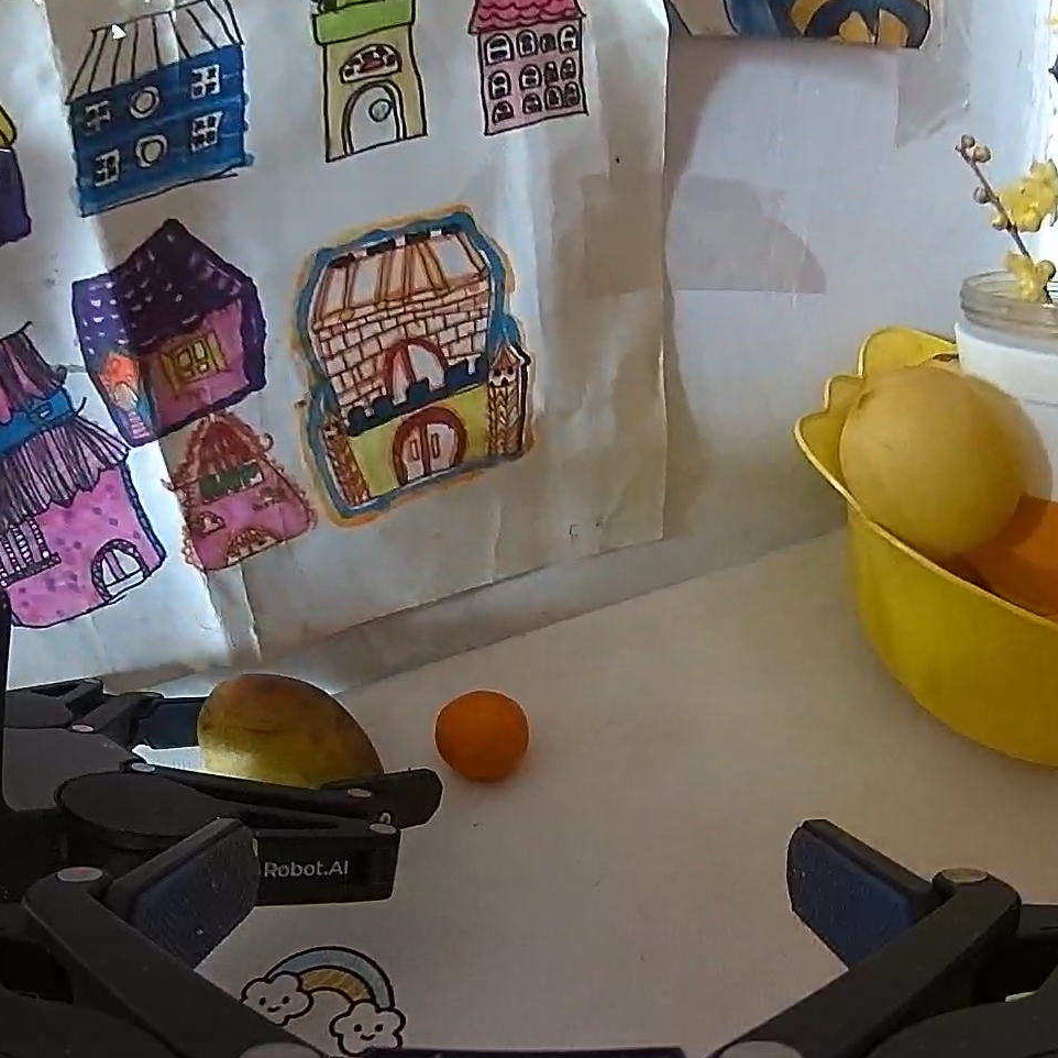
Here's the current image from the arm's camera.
For this photo, is the orange located at (x=480, y=736) or the rainbow sticker located at (x=324, y=992) closer to the camera?
Answer: the rainbow sticker
2 centimetres: is the orange located at (x=480, y=736) wider than that?
Answer: yes
Looking at this photo, is the mango located at (x=286, y=730) or the yellow bowl located at (x=1051, y=685) farther from where the picture was taken?
Answer: the mango
